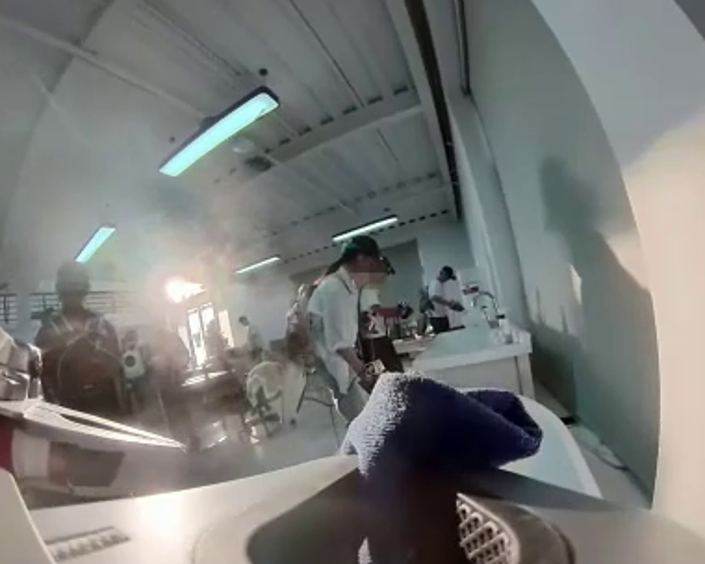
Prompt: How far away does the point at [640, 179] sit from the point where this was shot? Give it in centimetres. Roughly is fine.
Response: 22 cm.

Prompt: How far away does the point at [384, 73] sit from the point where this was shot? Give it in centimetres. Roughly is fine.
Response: 209 cm.

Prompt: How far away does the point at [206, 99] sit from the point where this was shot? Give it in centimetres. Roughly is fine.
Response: 202 cm.

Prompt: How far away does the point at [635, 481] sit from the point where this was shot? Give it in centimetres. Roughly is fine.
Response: 39 cm.

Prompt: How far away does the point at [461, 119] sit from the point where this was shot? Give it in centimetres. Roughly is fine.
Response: 193 cm.

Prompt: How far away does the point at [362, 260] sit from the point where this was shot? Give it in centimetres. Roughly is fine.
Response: 163 cm.

